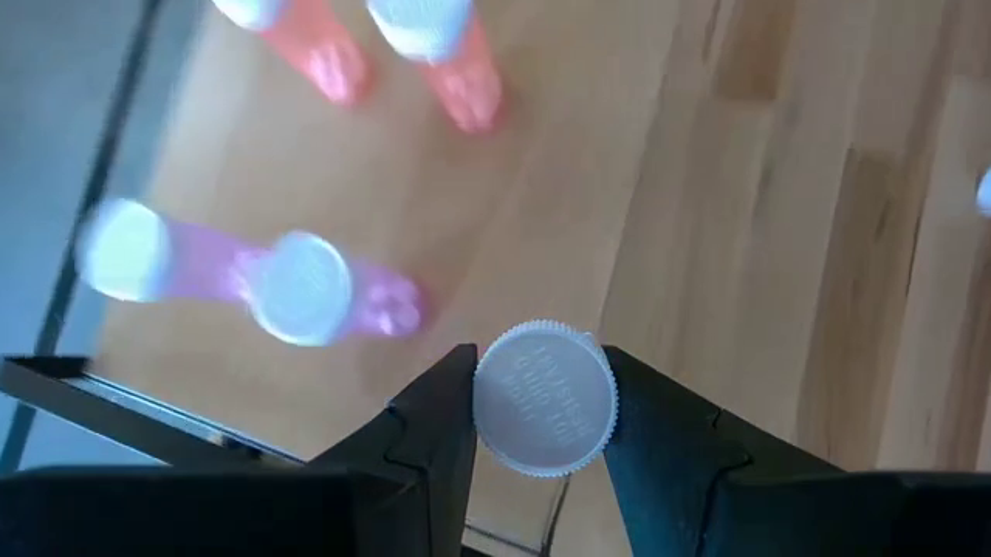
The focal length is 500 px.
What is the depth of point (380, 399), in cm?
17.9
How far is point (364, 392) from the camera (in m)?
0.180
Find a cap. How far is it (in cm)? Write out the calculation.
Location: (545, 409)
Edges: (545, 321), (545, 475)
Span in pixels = 475 - 321 = 154 px
Actual span ≈ 2.7 cm
Depth = focal length · actual span / span in pixels = 500 · 2.7 / 154 = 8.8 cm
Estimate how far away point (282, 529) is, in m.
0.035
